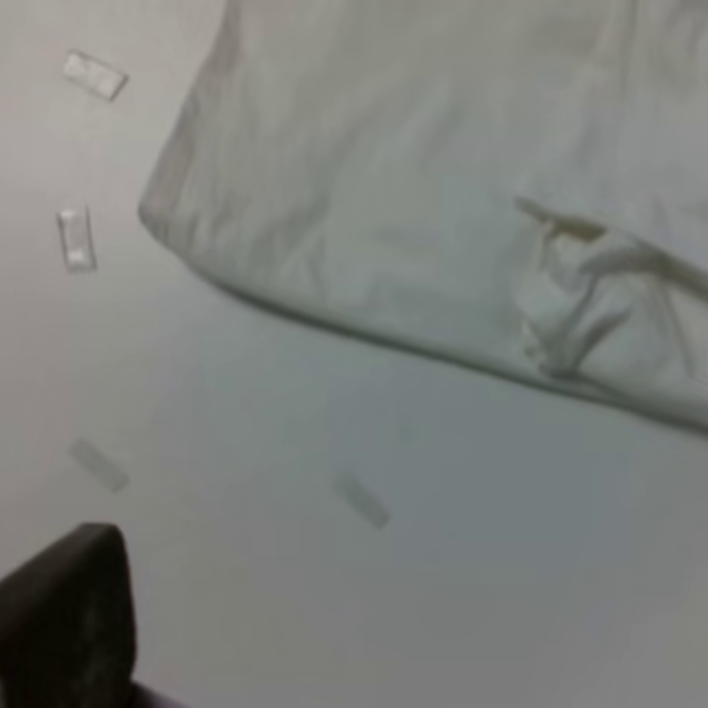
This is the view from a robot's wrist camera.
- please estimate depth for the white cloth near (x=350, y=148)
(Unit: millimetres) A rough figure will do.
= 409
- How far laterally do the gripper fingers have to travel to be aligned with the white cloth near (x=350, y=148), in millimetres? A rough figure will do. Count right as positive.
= -44
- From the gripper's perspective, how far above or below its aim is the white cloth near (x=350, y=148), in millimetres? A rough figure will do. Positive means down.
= -8
